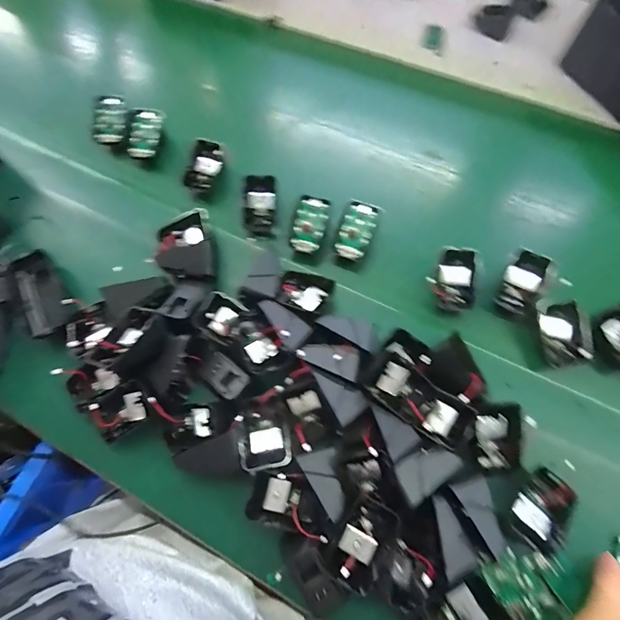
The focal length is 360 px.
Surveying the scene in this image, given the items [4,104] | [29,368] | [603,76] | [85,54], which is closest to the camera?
[29,368]

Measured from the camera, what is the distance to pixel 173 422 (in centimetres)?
36.7

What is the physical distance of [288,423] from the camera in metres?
0.356

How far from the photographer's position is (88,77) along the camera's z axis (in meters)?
0.878

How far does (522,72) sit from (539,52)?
3.6 centimetres

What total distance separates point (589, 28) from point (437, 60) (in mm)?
212

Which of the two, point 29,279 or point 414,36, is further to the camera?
point 414,36

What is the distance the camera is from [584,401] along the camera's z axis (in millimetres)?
381

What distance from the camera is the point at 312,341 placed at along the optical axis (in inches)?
14.67

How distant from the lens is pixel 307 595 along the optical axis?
304mm

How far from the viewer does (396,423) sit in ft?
1.123

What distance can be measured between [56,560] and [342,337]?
0.960 ft

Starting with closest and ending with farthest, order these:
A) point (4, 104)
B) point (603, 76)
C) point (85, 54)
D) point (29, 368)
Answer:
1. point (29, 368)
2. point (603, 76)
3. point (4, 104)
4. point (85, 54)

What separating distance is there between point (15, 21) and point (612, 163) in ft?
3.667

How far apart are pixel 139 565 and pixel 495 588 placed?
12.26 inches

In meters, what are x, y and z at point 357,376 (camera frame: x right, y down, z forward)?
(0.046, 0.064, 0.349)

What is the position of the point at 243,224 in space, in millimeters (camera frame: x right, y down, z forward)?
(-87, -112, 472)

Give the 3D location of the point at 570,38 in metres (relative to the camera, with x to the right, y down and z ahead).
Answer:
(0.400, -0.417, 0.554)

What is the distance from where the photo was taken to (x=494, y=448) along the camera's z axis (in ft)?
1.138

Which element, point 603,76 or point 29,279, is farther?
point 603,76

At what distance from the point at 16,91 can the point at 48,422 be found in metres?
0.744

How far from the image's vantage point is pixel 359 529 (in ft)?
1.045

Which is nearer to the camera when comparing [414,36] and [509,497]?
[509,497]
